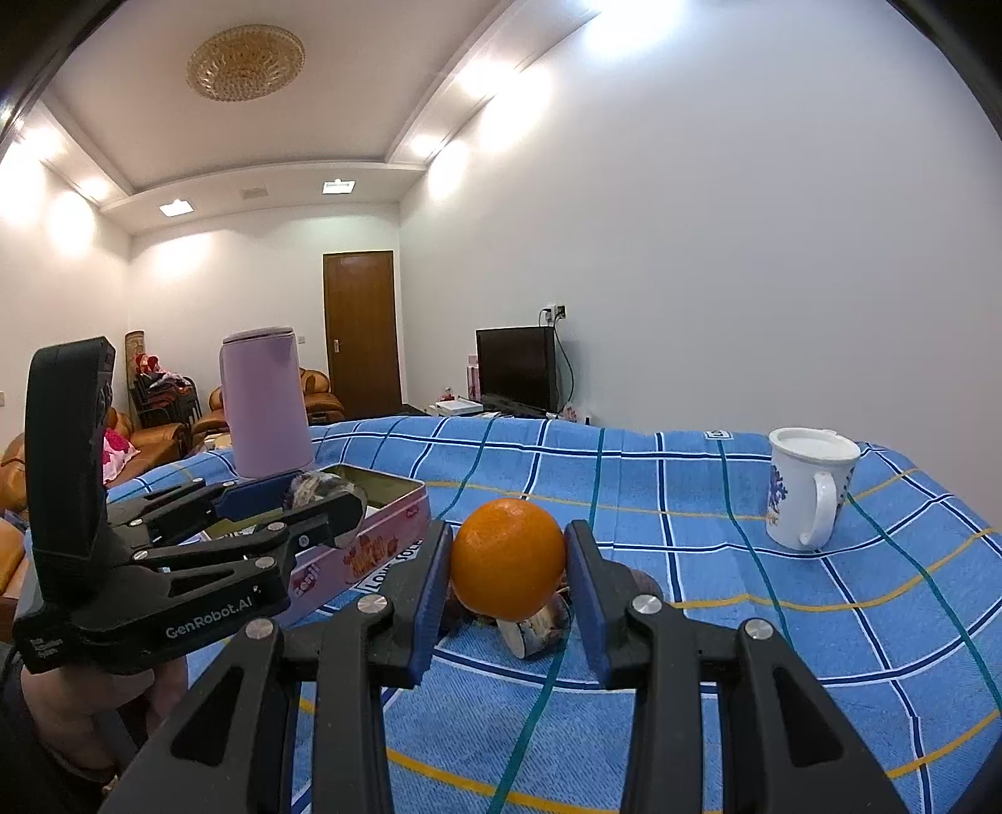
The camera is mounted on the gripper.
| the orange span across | 0.034 meters |
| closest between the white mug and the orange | the orange |
